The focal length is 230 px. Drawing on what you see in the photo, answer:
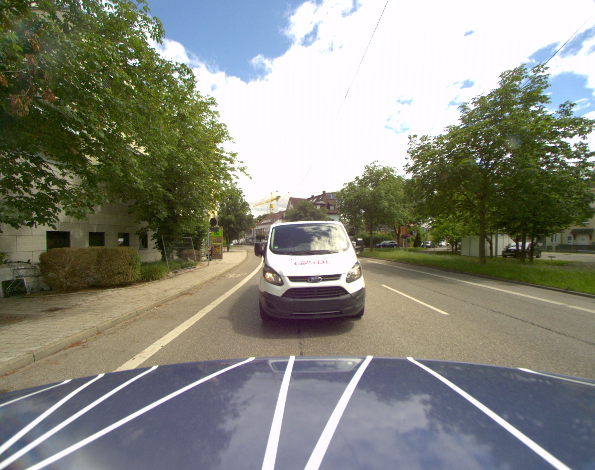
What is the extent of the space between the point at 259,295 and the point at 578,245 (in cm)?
4550

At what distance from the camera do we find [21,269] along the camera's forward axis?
6.72m

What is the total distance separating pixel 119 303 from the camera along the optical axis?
647 centimetres

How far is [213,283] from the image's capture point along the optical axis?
9792mm

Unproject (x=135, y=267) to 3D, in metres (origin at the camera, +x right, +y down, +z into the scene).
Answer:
(-5.89, 1.19, 8.18)

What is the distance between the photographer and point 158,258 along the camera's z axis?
14214 millimetres

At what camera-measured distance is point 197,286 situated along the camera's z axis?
8.82 m

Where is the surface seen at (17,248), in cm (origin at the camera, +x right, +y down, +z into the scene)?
(-866, 42, 688)

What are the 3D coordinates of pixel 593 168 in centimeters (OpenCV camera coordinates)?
(1022, -228, 819)

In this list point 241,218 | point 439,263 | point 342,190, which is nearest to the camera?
point 439,263

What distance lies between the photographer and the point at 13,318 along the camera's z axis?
5.22 meters

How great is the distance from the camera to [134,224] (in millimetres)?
9907

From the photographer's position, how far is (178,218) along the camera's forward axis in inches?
458

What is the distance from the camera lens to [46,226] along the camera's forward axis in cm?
499

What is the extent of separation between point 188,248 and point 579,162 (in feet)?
64.6

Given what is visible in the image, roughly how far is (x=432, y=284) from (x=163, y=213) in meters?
10.4

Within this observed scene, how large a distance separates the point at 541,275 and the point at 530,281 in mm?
1548

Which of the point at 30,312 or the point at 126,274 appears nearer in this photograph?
the point at 30,312

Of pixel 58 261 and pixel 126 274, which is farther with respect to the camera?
pixel 126 274

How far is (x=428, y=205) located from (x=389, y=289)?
28.2ft

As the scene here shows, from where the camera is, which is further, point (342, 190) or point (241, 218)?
point (241, 218)

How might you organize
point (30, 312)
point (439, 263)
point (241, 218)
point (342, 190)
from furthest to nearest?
point (241, 218) → point (342, 190) → point (439, 263) → point (30, 312)

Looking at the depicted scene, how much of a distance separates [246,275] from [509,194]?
12690 millimetres
